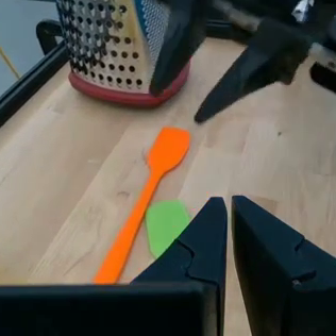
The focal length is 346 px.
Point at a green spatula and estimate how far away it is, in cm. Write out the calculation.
Pixel: (166, 223)
Endpoints: (148, 238), (181, 202)
Apparent span = sqrt((181 - 148)^2 + (238 - 202)^2) = 49 px
Physical span ≈ 4.6 cm
Depth = focal length * physical span / apparent span = 346 * 4.6 / 49 = 32.5 cm
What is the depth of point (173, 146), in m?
0.387
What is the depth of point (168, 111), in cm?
43.3
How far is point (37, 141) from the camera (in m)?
0.411
